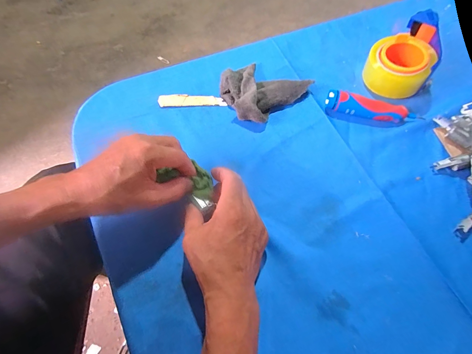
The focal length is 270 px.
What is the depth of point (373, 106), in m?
0.422
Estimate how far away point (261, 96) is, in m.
0.439
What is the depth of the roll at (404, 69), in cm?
47.0
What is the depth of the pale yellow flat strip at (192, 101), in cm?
45.0
